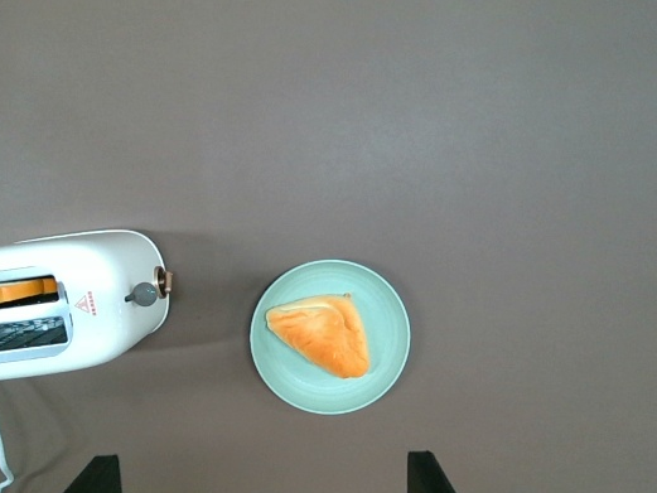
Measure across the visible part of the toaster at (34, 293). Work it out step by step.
Actual size ≈ 13.1 cm
Edge pixels: (26, 241), (48, 373)
Size in the image = √((48 - 26)² + (373 - 241)²) = 134 px
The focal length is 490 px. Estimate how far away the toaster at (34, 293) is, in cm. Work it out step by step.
Depth = focal length × actual size / size in the image = 490 × 13.1 / 134 = 47.9 cm
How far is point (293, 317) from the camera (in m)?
0.597
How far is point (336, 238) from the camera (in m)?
0.615
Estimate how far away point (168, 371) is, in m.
0.643
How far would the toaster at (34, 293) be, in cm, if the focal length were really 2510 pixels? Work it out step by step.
Depth = focal length × actual size / size in the image = 2510 × 13.1 / 134 = 245.4 cm
